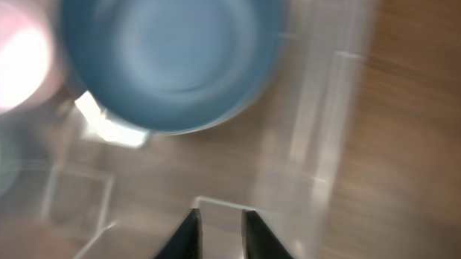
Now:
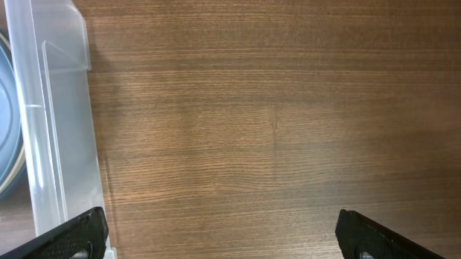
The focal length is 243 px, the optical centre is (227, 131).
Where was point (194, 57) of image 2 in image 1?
[389, 61]
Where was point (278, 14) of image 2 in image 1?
out of view
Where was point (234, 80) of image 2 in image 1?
[419, 96]
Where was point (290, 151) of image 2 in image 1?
[447, 184]
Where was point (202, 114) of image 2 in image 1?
[376, 117]
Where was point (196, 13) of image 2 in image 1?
[407, 20]
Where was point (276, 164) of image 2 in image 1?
[429, 192]
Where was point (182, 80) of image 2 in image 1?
[370, 78]
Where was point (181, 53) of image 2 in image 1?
[378, 53]
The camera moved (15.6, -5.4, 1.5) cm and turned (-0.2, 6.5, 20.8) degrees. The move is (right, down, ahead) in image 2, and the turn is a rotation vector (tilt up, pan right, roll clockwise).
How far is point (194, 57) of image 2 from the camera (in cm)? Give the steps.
Same point in image 1: (389, 61)
Lens distortion: small
With the camera's turn undone = (389, 61) rotated by (0.2, -6.5, -20.8) degrees = (320, 19)
Parallax in x = 320 − 194 = 126 px
Pixels from centre = 320 − 227 = 93 px
Depth = (focal length × move right − pixels from centre × move ahead) ÷ parallax = (243 × 15.6 − 93 × 1.5) ÷ 126 = (3790.8 − 139.5) ÷ 126 = 3651.3 ÷ 126 = 29.0 cm
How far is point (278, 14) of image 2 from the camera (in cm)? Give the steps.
Same point in image 1: out of view, so can't triangulate
Depth by eye ≈ 29.9 cm
